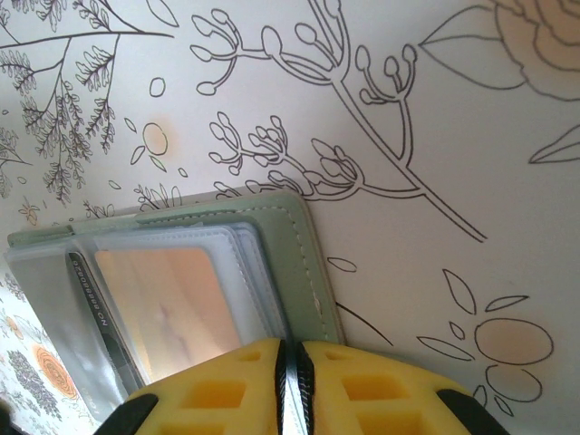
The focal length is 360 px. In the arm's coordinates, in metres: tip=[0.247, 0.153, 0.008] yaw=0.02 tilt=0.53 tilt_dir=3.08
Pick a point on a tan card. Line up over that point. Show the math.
Tan card: pixel (166, 290)
Spot straight below the gripper: (297, 352)
Offset right in the image ≈ -0.042 m
Offset up in the image ≈ 0.009 m
Image right, in the arm's axes = (cos(yaw), sin(yaw)) = (cos(0.02), sin(0.02)) = (1.000, 0.020)
Image up, in the arm's axes = (-sin(yaw), cos(yaw)) = (-0.020, 1.000)
Move = offset right * image right + offset up * image up = -0.042 * (1.000, 0.020) + 0.009 * (-0.020, 1.000) = (-0.042, 0.008) m
New position = tip + move = (0.247, 0.153) + (-0.042, 0.008) = (0.205, 0.161) m
Length of the move = sqrt((-0.042)^2 + 0.008^2) = 0.043 m
Lined up before moving (within 0.02 m)? 0.043 >= 0.02, so no
